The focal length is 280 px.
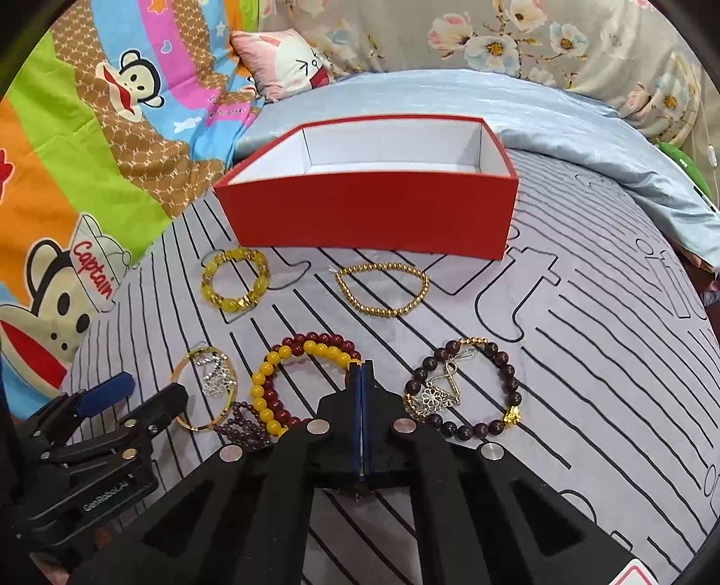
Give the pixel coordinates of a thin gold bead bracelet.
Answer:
[383,311]

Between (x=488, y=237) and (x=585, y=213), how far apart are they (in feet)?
0.533

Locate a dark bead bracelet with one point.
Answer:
(504,360)

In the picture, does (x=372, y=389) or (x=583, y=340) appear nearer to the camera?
(x=372, y=389)

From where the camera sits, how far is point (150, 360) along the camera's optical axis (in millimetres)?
172

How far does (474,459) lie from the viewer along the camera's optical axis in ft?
0.212

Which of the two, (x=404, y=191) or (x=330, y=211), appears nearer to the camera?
(x=404, y=191)

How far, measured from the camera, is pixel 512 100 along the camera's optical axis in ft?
1.626

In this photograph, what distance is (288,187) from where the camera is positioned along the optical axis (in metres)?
0.179

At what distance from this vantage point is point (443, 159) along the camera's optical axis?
0.972 ft

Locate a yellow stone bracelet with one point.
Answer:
(212, 295)

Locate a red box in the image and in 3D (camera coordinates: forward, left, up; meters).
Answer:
(369, 212), at (0.182, -0.005, 0.061)

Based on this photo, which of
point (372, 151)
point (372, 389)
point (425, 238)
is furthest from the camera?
point (372, 151)

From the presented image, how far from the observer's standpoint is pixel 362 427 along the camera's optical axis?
0.082 metres

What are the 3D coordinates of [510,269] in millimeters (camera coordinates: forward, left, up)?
(179, -107, 24)

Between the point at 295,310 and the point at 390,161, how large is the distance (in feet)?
0.787

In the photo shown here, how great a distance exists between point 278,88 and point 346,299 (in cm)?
92.4

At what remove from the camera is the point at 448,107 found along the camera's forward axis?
0.404 metres

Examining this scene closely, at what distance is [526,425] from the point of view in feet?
0.373

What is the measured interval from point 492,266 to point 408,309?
0.073 metres

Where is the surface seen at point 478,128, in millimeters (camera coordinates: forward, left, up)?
(254, -134, 199)

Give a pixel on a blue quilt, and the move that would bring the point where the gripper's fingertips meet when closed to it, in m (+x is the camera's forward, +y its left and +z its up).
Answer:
(563, 135), offset (0.173, -0.326, 0.308)
